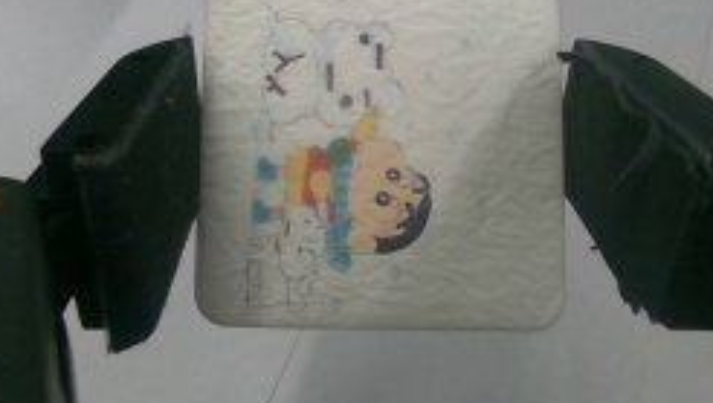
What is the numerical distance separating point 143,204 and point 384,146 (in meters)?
0.04

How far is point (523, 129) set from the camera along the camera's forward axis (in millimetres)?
99

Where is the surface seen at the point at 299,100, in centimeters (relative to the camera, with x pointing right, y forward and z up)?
(-0.9, 9.8, 1.6)

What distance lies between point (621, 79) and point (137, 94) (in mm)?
66

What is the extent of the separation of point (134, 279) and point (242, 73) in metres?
0.04

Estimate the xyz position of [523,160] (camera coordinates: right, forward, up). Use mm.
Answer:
(26, 99, 7)

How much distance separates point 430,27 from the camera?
0.324 ft

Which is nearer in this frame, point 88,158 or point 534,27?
point 88,158

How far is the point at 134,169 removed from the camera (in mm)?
75

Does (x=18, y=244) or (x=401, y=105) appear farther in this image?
(x=401, y=105)

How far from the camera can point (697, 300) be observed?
0.265 feet

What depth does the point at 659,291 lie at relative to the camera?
0.08m

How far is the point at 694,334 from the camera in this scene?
19.0cm

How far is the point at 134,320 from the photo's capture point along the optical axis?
8.0 centimetres

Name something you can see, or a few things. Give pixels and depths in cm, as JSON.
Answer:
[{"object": "small white card", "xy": [384, 155], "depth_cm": 9.8}]

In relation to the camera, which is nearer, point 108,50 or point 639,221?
point 639,221

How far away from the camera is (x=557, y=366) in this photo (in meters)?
0.18
